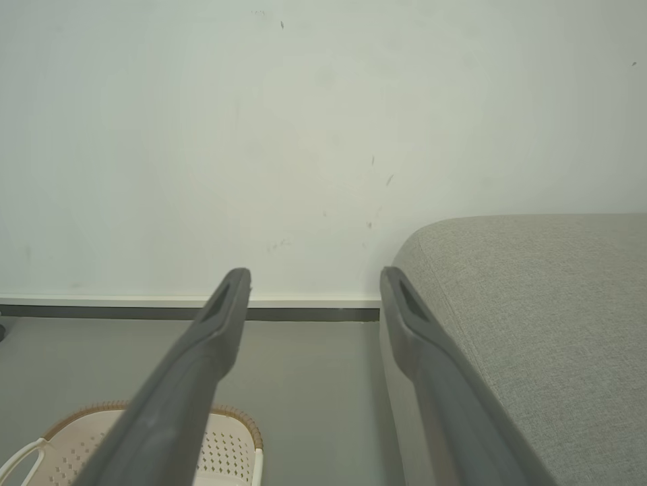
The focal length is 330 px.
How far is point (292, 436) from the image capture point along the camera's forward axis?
20.66 inches

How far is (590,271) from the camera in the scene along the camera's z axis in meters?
0.319

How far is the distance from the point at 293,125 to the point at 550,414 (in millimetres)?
513

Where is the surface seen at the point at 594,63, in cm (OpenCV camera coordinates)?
(40.6, -26.9, 48.6)

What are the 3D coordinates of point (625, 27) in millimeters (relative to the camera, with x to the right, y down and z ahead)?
(434, -312, 459)

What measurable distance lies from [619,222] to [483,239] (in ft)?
0.607

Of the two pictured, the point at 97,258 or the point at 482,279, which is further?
the point at 97,258

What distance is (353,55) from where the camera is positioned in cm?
51.0

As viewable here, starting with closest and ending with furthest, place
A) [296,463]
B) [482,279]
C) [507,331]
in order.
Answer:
[507,331] < [482,279] < [296,463]

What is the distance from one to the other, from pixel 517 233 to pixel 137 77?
614mm

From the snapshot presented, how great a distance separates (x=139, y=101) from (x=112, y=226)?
0.861 ft

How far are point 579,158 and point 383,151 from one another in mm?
335

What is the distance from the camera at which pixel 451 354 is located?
0.072 metres

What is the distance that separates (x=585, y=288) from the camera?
299mm

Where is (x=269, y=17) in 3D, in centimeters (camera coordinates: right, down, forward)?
(-7.9, -32.8, 49.5)

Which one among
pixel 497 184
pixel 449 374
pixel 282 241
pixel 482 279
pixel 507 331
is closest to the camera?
pixel 449 374

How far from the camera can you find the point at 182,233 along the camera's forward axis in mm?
669

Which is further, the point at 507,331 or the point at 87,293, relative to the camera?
the point at 87,293

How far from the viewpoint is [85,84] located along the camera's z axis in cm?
55.0

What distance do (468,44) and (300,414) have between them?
650 mm

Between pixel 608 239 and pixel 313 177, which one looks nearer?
pixel 608 239

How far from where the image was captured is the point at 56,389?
615 millimetres

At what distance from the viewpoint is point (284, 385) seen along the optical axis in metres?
0.614
